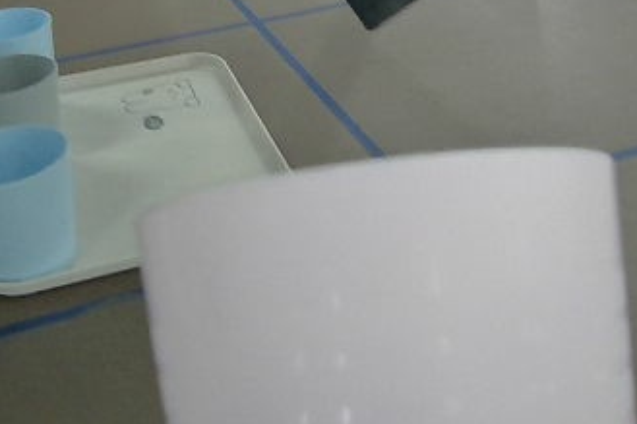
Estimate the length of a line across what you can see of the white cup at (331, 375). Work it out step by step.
Physical span ~ 6.7 cm
Edges: (161, 390), (628, 350)
Span in pixels = sqrt((628 - 161)**2 + (390 - 350)**2) = 469 px
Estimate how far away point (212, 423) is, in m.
0.123
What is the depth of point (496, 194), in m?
0.117
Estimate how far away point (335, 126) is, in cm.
73.2
